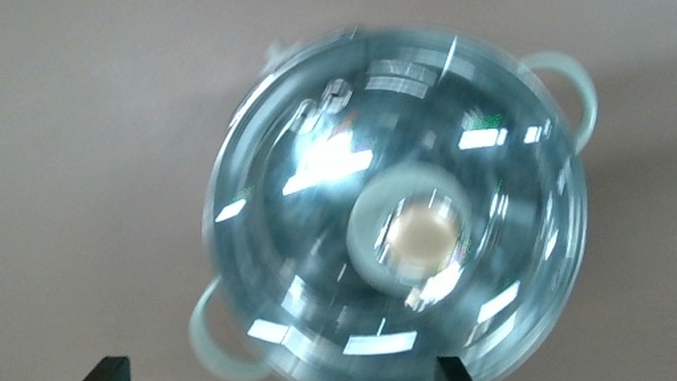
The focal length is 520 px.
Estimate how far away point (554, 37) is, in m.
0.46
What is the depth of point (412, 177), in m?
0.39
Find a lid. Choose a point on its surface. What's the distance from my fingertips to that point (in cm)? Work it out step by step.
Where the fingertips would meet: at (283, 367), depth ≈ 16.4 cm
Lid: at (396, 219), depth ≈ 38.7 cm
Ahead = object depth - fingertip depth = 38.7 - 16.4 = 22.3 cm
Right of the fingertips ≈ 7.0 cm
Down from the fingertips ≈ -2.7 cm
Straight-line distance = sqrt(ahead^2 + right^2 + down^2) = sqrt(22.3^2 + 7.0^2 + (-2.7)^2) = 23.5 cm
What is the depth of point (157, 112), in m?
0.44
